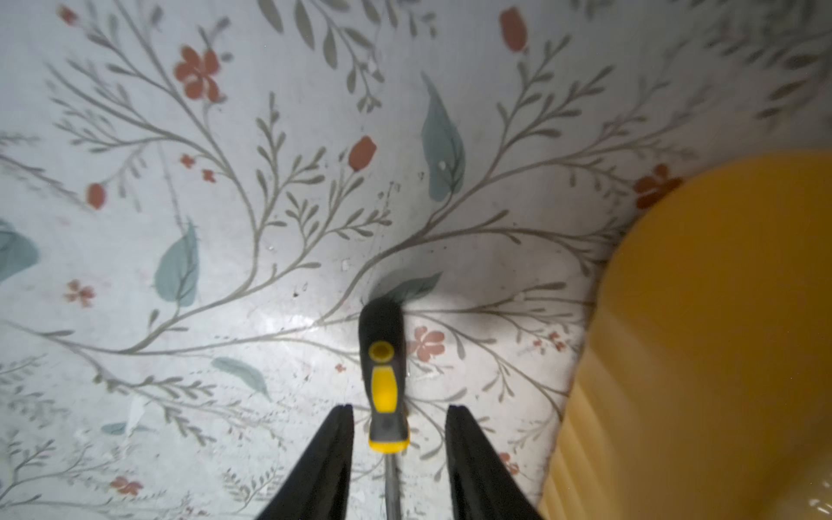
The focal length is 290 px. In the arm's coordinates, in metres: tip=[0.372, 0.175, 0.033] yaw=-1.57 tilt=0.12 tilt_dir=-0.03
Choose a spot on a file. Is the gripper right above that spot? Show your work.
File: pixel (382, 387)
Spot straight below the gripper: (405, 397)
Gap right in the picture ≈ -0.008 m
Gap up in the picture ≈ 0.005 m
Picture right, in the arm's axes = (cos(yaw), sin(yaw)) = (cos(-1.57), sin(-1.57)) = (0.001, -1.000)
Picture up, in the arm's axes = (-sin(yaw), cos(yaw)) = (1.000, 0.001)
Move = gap right × picture right + gap up × picture up = -0.008 × (0.001, -1.000) + 0.005 × (1.000, 0.001) = (0.005, 0.008) m
Target = tip + move = (0.372, 0.175) + (0.005, 0.008) = (0.377, 0.183) m
Length of the move = √(0.005² + 0.008²) = 0.009 m
Lined up (within 0.02 m)? 0.009 < 0.02, so yes
